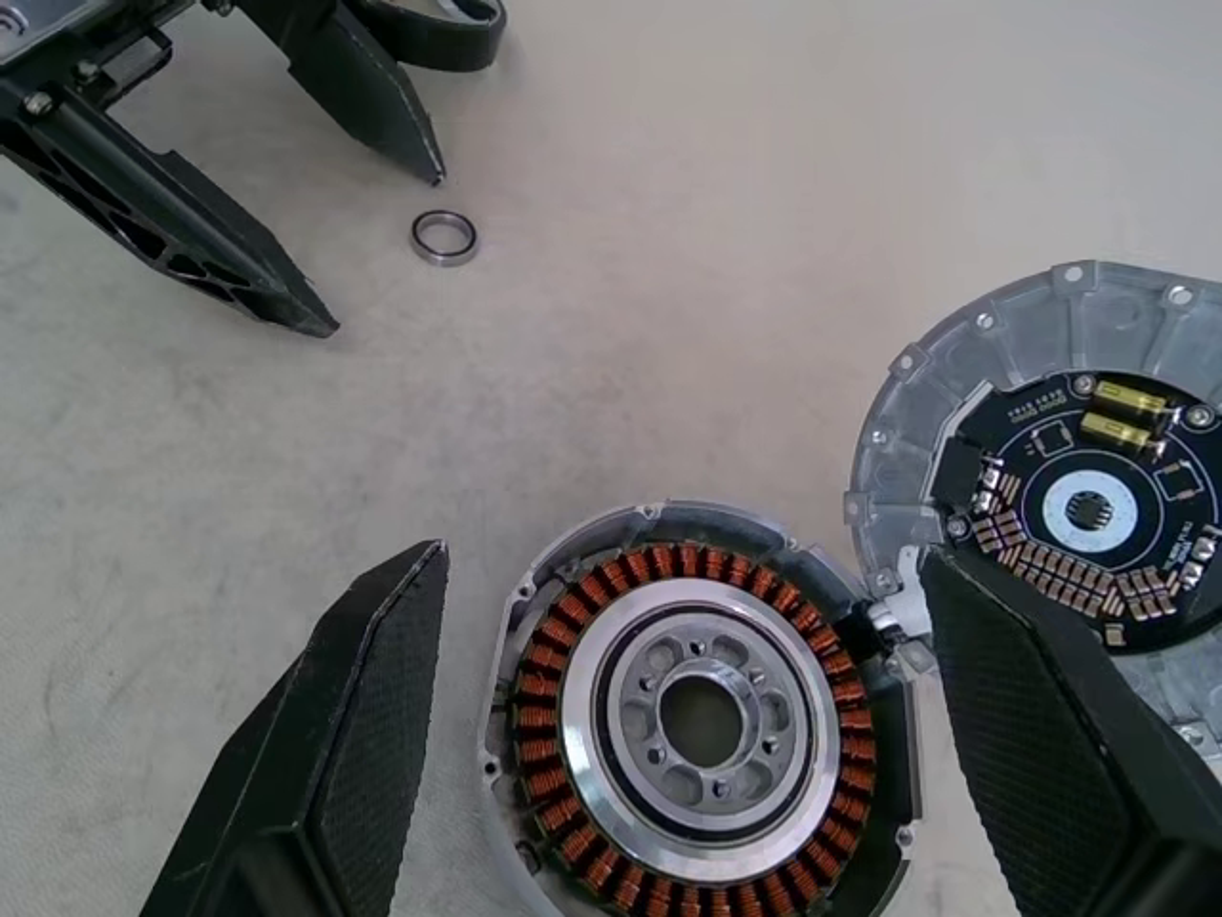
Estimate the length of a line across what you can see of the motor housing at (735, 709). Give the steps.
Physical size ~ 8.2 cm
Endpoints: (487, 709), (911, 709)
Size in the image = 911 - 487 = 424 px
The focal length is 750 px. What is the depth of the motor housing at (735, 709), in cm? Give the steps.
Depth = focal length * physical size / size in the image = 750 * 8.2 / 424 = 14.5 cm
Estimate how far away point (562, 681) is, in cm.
13.7
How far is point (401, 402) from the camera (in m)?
0.186
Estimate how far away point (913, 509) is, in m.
0.146
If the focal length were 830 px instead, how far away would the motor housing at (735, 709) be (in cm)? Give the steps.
Depth = focal length * physical size / size in the image = 830 * 8.2 / 424 = 16.1 cm
